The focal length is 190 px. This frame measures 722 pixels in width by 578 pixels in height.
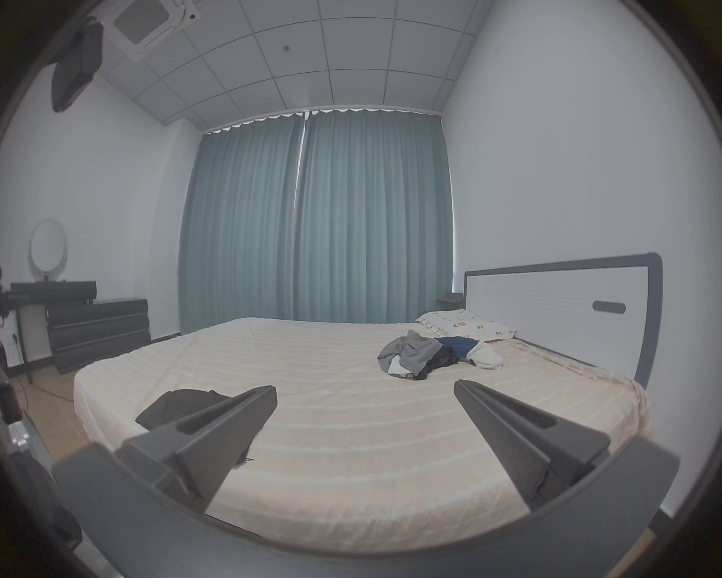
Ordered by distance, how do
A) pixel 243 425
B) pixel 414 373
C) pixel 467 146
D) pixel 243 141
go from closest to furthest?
pixel 243 425
pixel 414 373
pixel 467 146
pixel 243 141

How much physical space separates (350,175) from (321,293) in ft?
4.27

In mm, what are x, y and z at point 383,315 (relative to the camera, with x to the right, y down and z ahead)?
(238, 260, 1971)

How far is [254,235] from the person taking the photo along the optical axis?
1959mm

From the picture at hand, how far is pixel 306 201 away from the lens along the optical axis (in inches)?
76.22

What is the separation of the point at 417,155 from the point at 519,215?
58.04 inches

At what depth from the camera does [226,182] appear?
193.3 cm

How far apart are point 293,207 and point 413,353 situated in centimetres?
191.6

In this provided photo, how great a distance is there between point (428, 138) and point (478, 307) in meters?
1.99

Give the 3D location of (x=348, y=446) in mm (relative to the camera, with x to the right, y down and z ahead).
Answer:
(-25, 325, 340)

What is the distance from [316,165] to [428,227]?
140.5cm

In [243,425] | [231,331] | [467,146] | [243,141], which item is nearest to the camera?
[243,425]

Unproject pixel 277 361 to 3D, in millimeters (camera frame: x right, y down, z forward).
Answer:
(-347, 302, 752)

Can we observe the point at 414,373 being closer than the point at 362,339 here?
Yes

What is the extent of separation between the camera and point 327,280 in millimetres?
1964

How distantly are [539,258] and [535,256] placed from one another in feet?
0.12

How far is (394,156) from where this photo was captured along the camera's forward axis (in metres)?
1.91

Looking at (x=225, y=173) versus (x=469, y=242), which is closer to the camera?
(x=469, y=242)

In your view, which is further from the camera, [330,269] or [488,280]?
[330,269]

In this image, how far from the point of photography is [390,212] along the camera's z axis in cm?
193.2

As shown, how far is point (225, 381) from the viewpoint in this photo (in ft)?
1.76

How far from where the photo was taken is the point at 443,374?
2.189ft

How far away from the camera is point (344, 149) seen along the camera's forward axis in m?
1.92
